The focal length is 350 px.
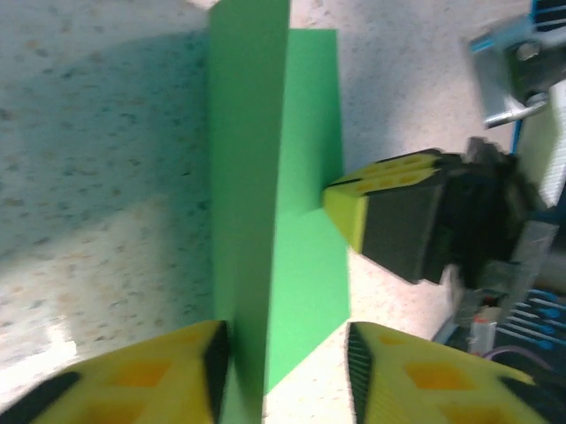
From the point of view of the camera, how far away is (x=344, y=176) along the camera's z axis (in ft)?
0.693

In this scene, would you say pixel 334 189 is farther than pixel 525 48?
Yes

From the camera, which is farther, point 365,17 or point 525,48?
point 365,17

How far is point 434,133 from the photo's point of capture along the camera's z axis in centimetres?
31.8

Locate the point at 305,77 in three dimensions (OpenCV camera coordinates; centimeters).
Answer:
(1.2, -7.1, 18.1)

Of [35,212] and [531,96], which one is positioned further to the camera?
[531,96]

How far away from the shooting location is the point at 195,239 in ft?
0.490

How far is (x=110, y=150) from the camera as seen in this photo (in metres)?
0.118

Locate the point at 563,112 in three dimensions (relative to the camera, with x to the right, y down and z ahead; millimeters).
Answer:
(110, -39, 133)

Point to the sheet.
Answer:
[252, 132]

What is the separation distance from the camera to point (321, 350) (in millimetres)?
240

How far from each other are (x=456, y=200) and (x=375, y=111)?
0.324 feet

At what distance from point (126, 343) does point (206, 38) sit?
0.125m

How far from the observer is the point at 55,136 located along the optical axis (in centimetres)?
10.6

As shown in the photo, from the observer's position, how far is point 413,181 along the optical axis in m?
0.170

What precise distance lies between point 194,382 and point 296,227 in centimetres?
13.7

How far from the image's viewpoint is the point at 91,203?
117mm

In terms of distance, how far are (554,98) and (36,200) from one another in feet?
0.624
